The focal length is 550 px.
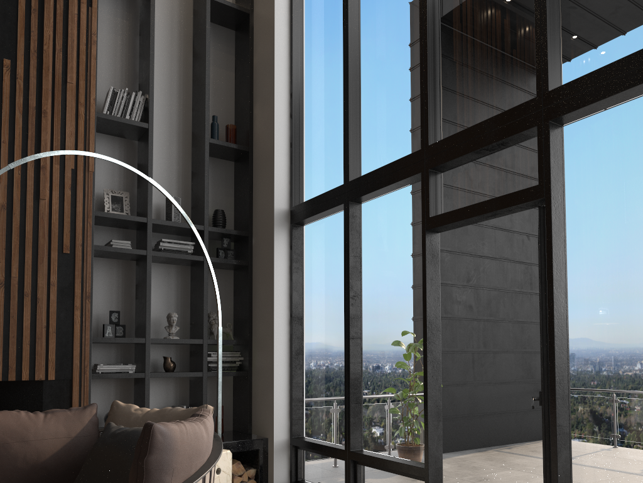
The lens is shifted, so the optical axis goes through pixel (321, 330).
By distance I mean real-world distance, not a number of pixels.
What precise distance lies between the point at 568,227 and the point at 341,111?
7.88ft

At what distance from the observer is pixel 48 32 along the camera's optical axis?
4.13 meters

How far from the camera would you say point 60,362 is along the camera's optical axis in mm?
4116

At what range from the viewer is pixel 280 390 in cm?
483

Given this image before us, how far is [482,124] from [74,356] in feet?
10.7

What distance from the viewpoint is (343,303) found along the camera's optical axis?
14.5 feet

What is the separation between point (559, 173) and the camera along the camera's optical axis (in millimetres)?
2830

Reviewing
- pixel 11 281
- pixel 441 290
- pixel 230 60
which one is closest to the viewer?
pixel 11 281

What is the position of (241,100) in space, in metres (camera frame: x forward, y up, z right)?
(5.42, 2.27, -0.79)

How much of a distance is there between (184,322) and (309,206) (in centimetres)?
161

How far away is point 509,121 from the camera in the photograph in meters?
3.01

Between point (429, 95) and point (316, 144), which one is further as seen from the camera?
point (316, 144)

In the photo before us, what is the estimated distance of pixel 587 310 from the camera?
272 cm

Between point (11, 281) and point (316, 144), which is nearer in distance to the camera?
point (11, 281)

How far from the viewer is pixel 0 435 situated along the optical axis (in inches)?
116

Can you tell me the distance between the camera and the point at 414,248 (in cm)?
376

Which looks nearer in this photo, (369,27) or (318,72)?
(369,27)

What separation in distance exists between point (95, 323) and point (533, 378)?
5855mm

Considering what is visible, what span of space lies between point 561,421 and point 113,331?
3.53 metres

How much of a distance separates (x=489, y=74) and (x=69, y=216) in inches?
123

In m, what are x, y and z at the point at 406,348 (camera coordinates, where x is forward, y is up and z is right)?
(3.80, -0.12, 0.59)

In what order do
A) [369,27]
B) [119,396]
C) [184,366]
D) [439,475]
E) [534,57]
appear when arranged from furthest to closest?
[184,366] > [119,396] > [369,27] > [439,475] > [534,57]

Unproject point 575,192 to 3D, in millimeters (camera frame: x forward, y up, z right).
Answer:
(2785, 703, 1287)
